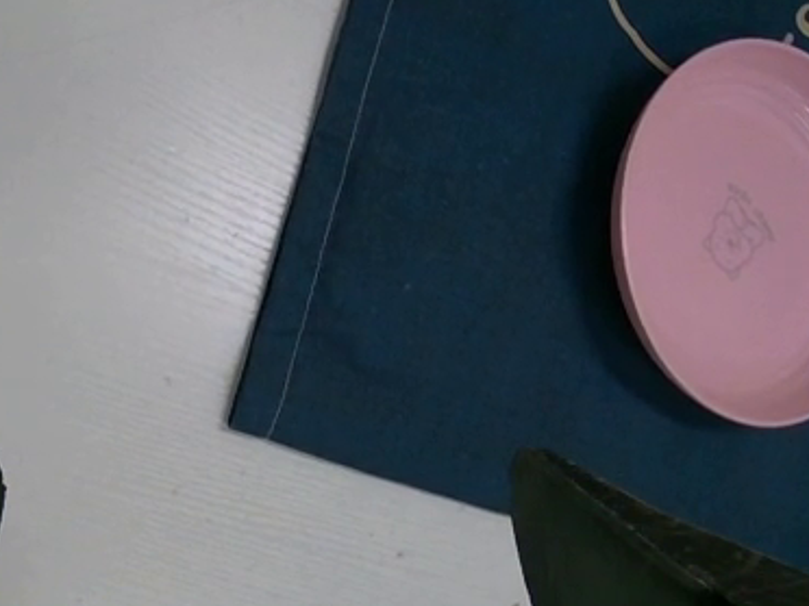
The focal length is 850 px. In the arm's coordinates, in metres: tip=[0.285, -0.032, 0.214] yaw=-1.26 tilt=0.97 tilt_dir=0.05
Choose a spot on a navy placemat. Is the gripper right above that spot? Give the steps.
Navy placemat: pixel (442, 326)
Going straight down, the gripper lands at: (94, 429)
Error right in the image ≈ 0.158 m
Error up in the image ≈ 0.045 m
Image right, in the arm's axes = (cos(yaw), sin(yaw)) = (cos(-1.26), sin(-1.26)) = (0.306, -0.952)
Image up, in the arm's axes = (-sin(yaw), cos(yaw)) = (0.952, 0.306)
Move = error right × image right + error up × image up = 0.158 × (0.306, -0.952) + 0.045 × (0.952, 0.306) = (0.091, -0.137) m
Target = tip + move = (0.285, -0.032) + (0.091, -0.137) = (0.376, -0.169) m
Length of the move = √(0.091² + (-0.137)²) = 0.164 m
Lined up (within 0.02 m)? 0.164 ≥ 0.02, so no
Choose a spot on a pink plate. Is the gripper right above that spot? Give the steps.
Pink plate: pixel (755, 196)
Going straight down, the gripper lands at: (94, 429)
Error right in the image ≈ 0.351 m
Error up in the image ≈ 0.121 m
Image right, in the arm's axes = (cos(yaw), sin(yaw)) = (cos(-1.26), sin(-1.26)) = (0.306, -0.952)
Image up, in the arm's axes = (-sin(yaw), cos(yaw)) = (0.952, 0.306)
Move = error right × image right + error up × image up = 0.351 × (0.306, -0.952) + 0.121 × (0.952, 0.306) = (0.223, -0.297) m
Target = tip + move = (0.285, -0.032) + (0.223, -0.297) = (0.508, -0.329) m
Length of the move = √(0.223² + (-0.297)²) = 0.371 m
Lined up (within 0.02 m)? 0.371 ≥ 0.02, so no
